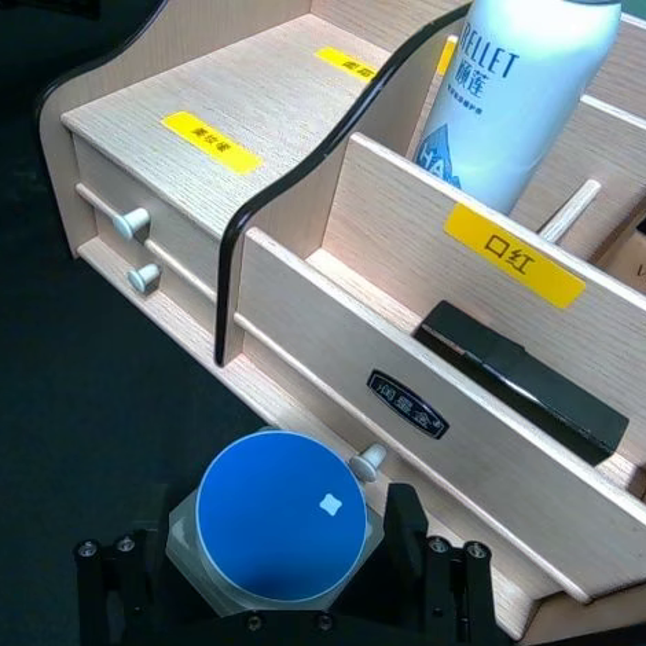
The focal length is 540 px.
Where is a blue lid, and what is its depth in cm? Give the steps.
Location: (281, 505)
Edge pixels: (197, 516), (366, 516)
Span in pixels = 366 - 197 = 169 px
Actual span ≈ 5.2 cm
Depth = focal length * actual span / span in pixels = 540 * 5.2 / 169 = 16.6 cm
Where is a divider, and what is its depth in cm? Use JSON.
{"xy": [627, 349], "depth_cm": 17.4}
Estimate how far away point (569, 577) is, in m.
0.17
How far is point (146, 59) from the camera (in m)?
0.25
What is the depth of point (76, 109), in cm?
23.8
